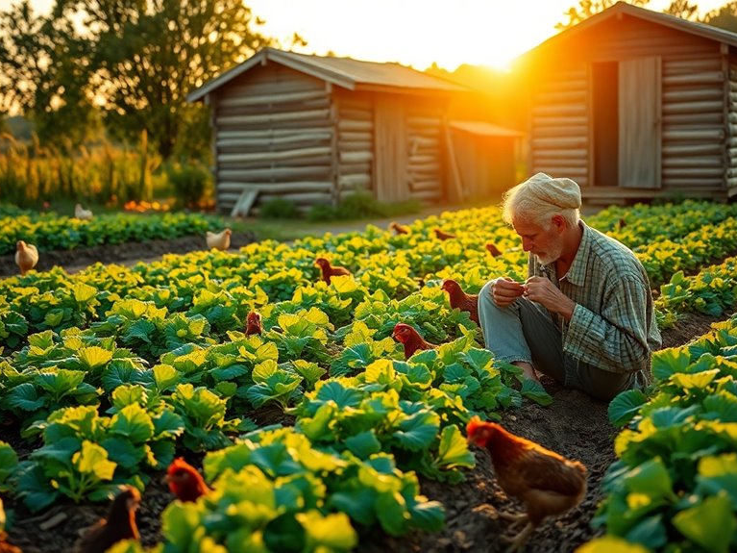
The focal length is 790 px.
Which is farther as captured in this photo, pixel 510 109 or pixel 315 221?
pixel 510 109

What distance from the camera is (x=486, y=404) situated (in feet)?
14.6

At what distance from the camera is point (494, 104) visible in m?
33.9

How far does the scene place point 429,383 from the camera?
4.15m

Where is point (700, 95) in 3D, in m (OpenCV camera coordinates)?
(7.42, -4.03, 17.75)

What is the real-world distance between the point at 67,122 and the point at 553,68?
24.7 m

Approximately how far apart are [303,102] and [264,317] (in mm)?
14352

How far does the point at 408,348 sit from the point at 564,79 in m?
15.5

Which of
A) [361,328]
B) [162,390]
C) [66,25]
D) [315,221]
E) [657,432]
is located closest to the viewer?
[657,432]

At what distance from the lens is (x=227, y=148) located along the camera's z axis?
846 inches

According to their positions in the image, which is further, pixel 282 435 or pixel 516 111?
pixel 516 111

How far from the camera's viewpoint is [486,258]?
884 cm

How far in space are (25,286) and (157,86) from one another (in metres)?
28.8

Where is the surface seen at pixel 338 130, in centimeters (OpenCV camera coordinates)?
(-73, -360, 1941)

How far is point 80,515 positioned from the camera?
332 cm

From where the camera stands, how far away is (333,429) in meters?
3.56

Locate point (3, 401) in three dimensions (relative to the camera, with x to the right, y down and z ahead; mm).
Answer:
(-2036, 697, 4361)

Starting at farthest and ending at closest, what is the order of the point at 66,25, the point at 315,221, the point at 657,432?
1. the point at 66,25
2. the point at 315,221
3. the point at 657,432

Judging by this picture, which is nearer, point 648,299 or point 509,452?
point 509,452

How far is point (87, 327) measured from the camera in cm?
733

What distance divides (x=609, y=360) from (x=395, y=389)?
4.48 feet

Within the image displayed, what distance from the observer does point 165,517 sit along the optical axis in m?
2.58

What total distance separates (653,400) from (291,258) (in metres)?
6.40
